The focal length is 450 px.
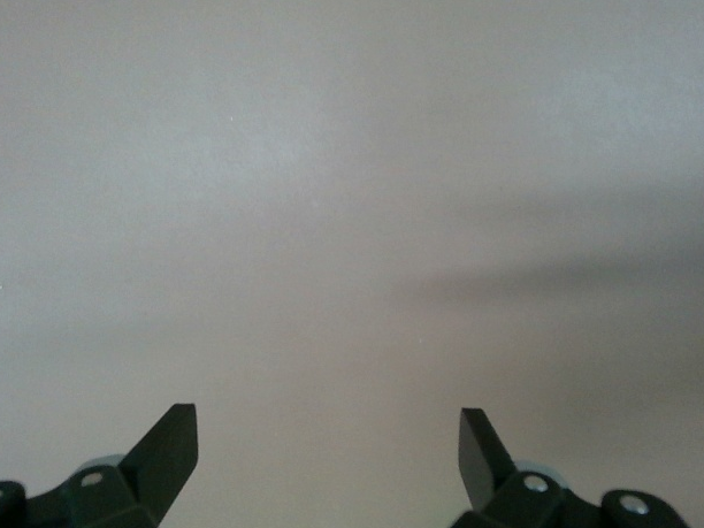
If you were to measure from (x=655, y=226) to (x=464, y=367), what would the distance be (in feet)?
0.89

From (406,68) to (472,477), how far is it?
0.45 m

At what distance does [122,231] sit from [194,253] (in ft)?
0.31

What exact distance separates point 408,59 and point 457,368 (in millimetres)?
364

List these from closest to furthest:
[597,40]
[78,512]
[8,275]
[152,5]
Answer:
1. [78,512]
2. [597,40]
3. [152,5]
4. [8,275]

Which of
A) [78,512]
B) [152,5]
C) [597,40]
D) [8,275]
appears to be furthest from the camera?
[8,275]

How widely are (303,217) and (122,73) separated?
26.7cm

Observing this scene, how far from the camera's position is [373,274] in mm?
533

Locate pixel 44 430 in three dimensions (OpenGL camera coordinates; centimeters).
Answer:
(-42.4, -23.0, -61.2)

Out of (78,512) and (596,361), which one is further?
(596,361)

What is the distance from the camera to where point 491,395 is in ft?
1.80

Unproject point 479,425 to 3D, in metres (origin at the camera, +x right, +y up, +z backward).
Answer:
(0.038, -0.049, -0.133)

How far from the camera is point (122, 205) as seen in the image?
1.784 ft

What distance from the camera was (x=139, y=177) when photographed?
53.5cm

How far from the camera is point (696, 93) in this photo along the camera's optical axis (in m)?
0.47

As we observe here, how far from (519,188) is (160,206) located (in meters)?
0.42

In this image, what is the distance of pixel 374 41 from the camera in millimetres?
485

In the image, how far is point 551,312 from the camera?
52.3cm

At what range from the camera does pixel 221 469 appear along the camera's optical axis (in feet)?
1.97

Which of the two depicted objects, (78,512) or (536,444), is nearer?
(78,512)

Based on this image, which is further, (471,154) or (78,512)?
(471,154)

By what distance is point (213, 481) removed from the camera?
1.985 ft

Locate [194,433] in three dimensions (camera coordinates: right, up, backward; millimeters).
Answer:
(-53, -58, -151)
